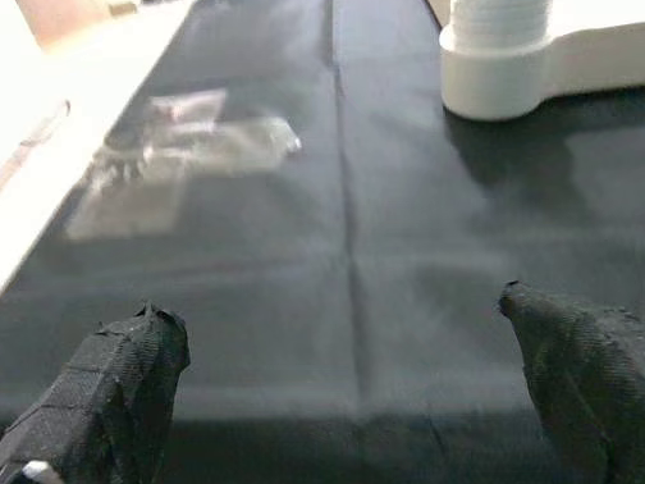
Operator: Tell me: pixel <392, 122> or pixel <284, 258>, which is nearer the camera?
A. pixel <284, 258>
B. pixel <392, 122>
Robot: A
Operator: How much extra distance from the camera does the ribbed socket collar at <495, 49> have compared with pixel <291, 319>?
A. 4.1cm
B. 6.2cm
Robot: B
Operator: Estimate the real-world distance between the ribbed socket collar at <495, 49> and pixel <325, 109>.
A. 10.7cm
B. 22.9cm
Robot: A
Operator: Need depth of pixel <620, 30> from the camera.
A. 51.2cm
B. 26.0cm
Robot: B
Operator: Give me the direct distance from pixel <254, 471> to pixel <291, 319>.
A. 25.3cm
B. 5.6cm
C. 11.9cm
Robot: B
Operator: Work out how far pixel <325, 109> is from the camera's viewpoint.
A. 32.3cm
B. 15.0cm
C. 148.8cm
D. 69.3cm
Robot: A
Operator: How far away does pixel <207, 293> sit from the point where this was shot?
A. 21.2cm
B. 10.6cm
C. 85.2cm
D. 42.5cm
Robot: A
